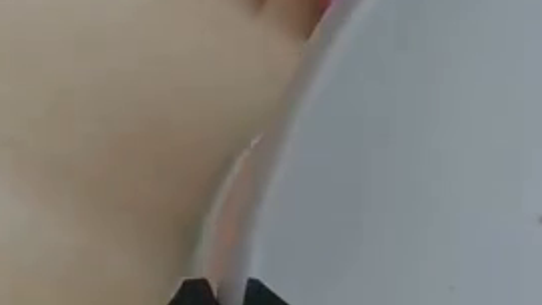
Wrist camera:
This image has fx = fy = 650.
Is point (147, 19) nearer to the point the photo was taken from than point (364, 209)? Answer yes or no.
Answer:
no
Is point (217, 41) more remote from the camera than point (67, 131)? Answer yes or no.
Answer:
yes
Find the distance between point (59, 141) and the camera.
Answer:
That's 21.0 centimetres.
